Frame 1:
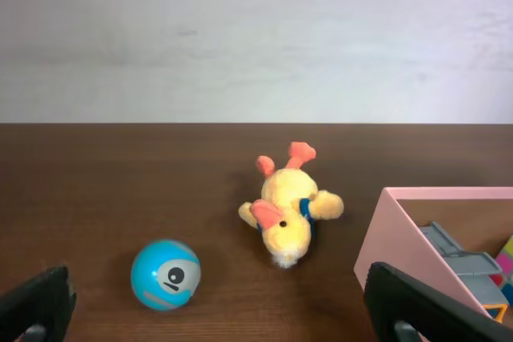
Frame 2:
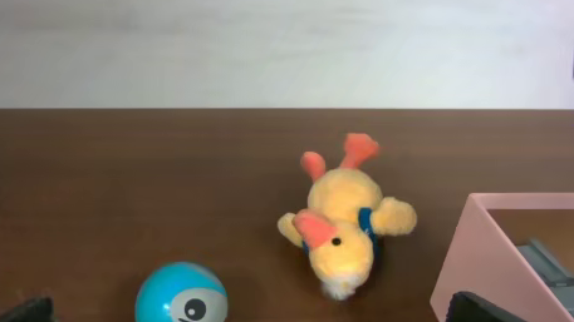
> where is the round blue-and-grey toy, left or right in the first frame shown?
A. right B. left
B.
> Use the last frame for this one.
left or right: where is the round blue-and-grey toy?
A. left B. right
A.
